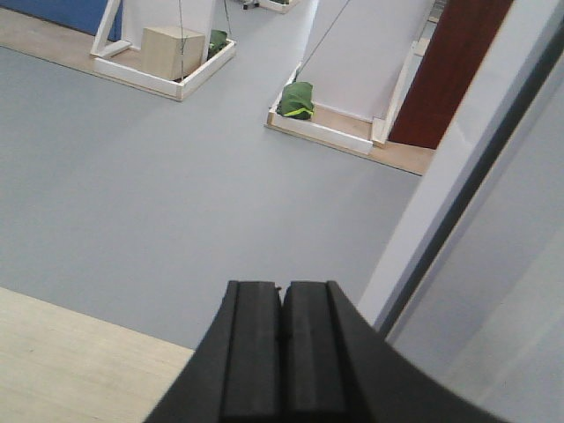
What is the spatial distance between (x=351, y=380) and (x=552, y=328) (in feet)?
0.58

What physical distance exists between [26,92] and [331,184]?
1.57m

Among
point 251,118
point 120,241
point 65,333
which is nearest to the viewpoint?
point 65,333

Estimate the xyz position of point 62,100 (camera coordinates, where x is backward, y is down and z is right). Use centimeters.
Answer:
(-217.4, -49.1, -107.0)

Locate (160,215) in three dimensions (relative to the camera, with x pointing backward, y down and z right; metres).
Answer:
(-1.632, 0.059, -0.441)

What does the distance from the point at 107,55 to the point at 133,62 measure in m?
0.15

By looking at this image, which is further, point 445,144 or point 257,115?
point 257,115

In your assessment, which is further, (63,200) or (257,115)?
(257,115)

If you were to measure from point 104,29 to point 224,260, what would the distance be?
71.72 inches

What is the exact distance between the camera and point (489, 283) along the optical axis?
0.20 metres

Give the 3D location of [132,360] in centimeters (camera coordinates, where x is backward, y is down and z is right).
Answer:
(-111.5, 40.8, -37.0)

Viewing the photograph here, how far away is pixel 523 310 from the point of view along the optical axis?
204mm

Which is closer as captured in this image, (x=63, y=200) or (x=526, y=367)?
(x=526, y=367)

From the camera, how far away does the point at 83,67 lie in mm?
2489

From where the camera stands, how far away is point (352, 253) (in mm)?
1697

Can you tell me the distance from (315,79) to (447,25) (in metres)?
0.79

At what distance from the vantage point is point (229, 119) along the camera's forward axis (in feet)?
7.85

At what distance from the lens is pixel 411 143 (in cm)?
255.8

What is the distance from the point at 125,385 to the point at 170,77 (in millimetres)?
1813

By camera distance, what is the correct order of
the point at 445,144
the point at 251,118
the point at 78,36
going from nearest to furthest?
the point at 445,144
the point at 251,118
the point at 78,36

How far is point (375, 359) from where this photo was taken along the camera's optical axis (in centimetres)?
8.2

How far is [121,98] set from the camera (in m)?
2.33

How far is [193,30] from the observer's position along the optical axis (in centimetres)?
264.1
